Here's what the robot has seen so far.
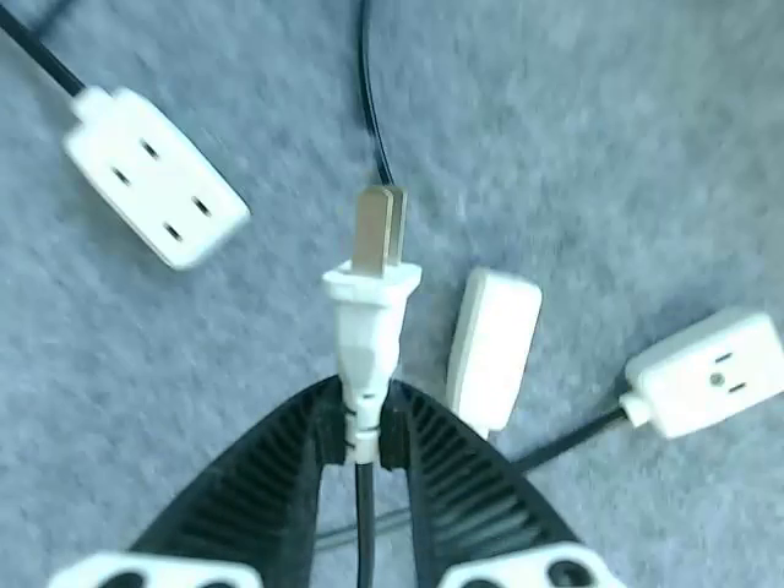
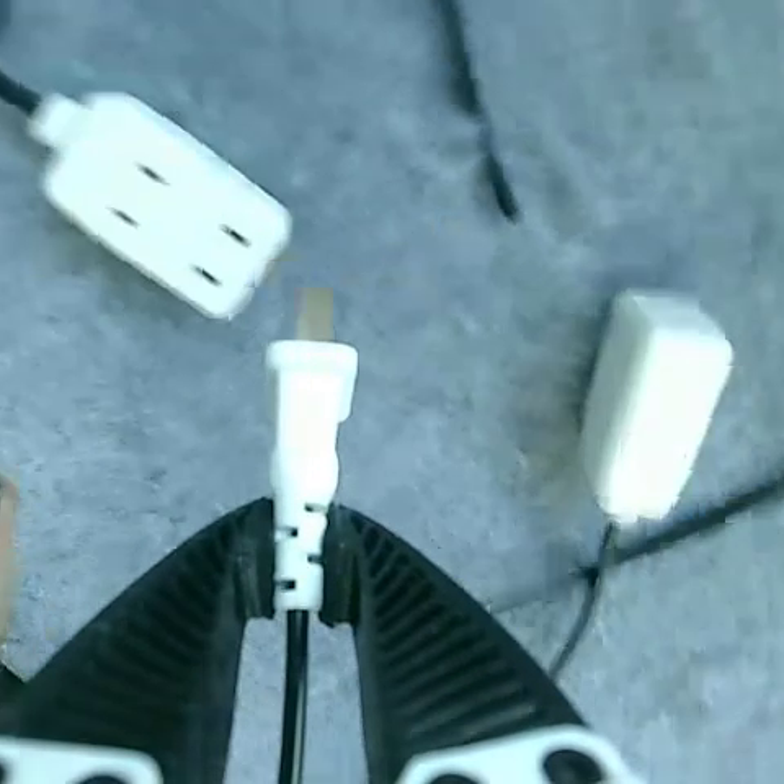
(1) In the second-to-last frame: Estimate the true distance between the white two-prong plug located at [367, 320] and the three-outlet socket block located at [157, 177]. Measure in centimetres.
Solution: Looks like 10.1 cm.
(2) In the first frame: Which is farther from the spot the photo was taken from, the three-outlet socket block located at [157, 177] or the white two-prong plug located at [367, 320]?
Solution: It's the three-outlet socket block.
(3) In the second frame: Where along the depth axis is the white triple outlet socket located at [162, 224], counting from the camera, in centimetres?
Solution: The white triple outlet socket located at [162, 224] sits about 16.6 cm away.
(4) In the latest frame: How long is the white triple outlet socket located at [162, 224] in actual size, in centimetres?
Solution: About 6.2 cm.
